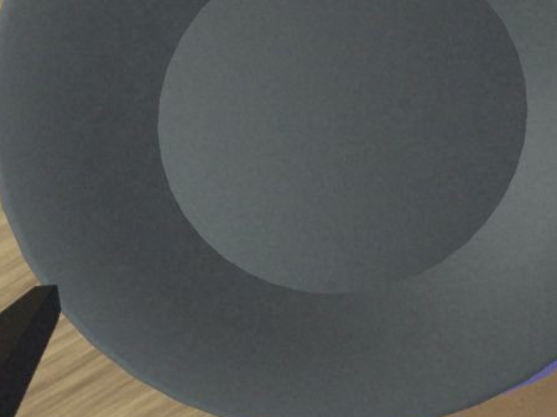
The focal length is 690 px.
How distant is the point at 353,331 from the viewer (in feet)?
0.718

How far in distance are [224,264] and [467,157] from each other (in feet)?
0.258

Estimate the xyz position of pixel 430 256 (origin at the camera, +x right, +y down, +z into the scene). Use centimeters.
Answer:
(4.7, 1.5, 21.4)

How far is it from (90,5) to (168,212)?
0.206ft

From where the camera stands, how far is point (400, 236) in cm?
21.0

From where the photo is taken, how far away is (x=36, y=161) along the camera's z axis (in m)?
0.182

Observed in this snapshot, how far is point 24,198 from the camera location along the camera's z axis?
0.183m

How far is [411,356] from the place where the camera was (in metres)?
0.217

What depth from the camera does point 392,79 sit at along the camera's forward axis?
0.622ft

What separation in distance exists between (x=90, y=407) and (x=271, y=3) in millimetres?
149

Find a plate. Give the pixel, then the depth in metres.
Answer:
[341,139], 0.197 metres

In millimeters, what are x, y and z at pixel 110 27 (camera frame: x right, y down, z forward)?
(-42, -45, 174)

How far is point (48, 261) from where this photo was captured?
19.1 centimetres

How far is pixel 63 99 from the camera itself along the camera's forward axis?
179mm

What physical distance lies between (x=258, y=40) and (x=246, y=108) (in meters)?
0.019
